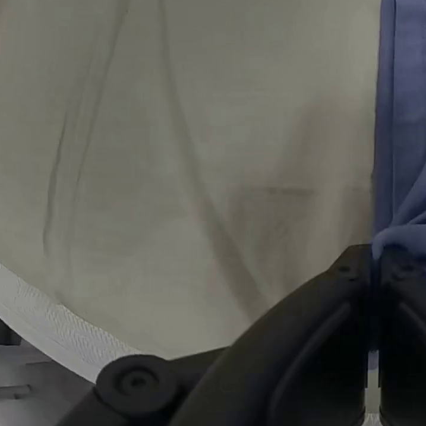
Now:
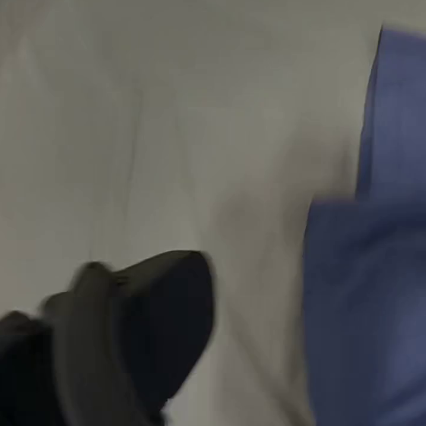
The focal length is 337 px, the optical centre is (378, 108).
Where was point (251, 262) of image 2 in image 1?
[225, 121]
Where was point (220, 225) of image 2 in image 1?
[196, 86]
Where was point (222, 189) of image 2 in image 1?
[202, 51]
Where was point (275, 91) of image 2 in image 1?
out of view
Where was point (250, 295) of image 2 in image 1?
[220, 158]
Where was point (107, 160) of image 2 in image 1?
[91, 48]
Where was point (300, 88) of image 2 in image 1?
out of view
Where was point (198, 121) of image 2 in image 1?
out of view
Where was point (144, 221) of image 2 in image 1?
[118, 95]
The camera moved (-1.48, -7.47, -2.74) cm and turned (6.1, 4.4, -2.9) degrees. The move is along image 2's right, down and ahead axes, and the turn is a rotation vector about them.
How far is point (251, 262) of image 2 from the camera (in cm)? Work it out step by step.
Match in image 1: (225, 121)
Lens distortion: too large to triangulate
Depth ≈ 18.1 cm
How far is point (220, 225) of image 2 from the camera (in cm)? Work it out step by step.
Match in image 1: (196, 86)
Lens distortion: too large to triangulate
Depth ≈ 19.1 cm
